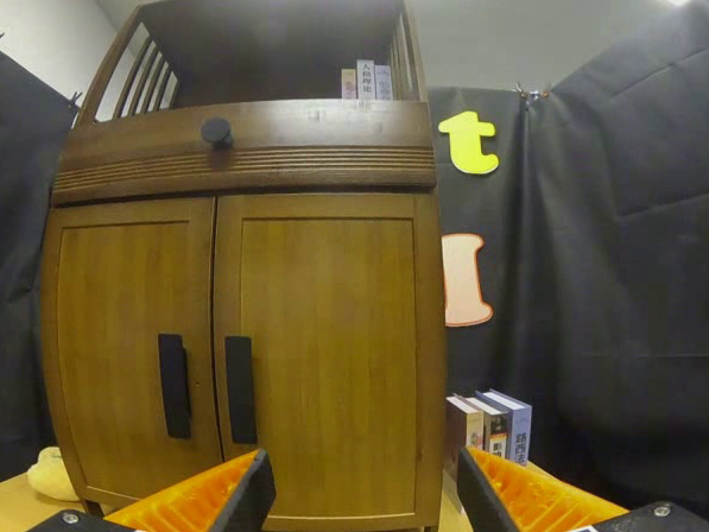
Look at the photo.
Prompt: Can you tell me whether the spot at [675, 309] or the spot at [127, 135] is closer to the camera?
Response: the spot at [127, 135]

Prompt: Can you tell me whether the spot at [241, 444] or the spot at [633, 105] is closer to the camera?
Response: the spot at [241, 444]

